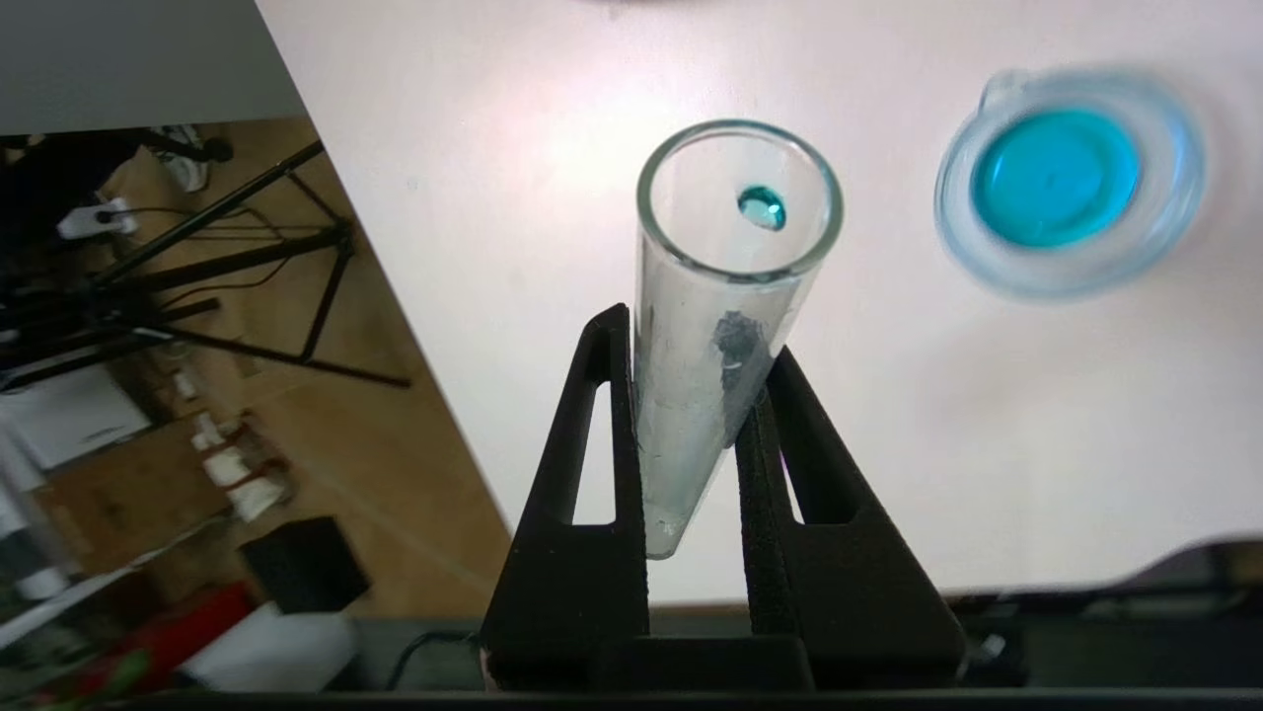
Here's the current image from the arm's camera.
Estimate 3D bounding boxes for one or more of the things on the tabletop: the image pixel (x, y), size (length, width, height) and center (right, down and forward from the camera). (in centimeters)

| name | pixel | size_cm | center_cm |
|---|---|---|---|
| glass dish | [1063, 183] | [9.7, 9.7, 1.8] | [18.9, -7.2, 27.8] |

